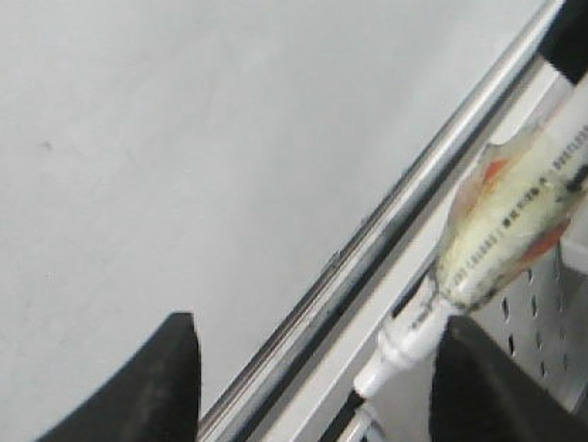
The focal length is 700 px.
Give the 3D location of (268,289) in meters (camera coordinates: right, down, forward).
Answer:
(-0.010, 0.026, 0.273)

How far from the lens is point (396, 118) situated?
0.303 metres

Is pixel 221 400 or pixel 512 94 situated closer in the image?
pixel 221 400

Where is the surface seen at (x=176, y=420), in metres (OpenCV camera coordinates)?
(-0.015, 0.025, 0.092)

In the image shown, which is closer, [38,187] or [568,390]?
[38,187]

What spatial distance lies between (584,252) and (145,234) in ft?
1.388

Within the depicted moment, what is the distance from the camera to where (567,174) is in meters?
0.147

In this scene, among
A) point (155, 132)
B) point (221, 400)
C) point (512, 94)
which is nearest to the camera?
point (155, 132)

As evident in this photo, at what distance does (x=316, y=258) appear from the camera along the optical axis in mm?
290

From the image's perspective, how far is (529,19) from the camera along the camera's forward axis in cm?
38.4

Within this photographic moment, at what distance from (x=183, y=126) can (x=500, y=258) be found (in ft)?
0.350

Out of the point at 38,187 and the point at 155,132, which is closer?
the point at 38,187

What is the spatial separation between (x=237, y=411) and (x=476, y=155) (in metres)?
0.181

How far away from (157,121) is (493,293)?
10.8cm

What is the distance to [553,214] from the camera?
0.499ft

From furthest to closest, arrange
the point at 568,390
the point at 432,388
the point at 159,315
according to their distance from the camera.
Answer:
the point at 568,390 > the point at 159,315 > the point at 432,388

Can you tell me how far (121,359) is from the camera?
0.228 metres

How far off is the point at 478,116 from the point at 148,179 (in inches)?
8.07

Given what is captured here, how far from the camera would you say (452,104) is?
1.106ft

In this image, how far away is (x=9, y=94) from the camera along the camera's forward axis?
0.570 feet

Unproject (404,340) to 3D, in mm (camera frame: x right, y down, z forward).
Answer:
(27, 29, 171)

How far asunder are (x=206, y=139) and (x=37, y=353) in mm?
79

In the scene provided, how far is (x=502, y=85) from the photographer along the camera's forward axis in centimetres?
37.2
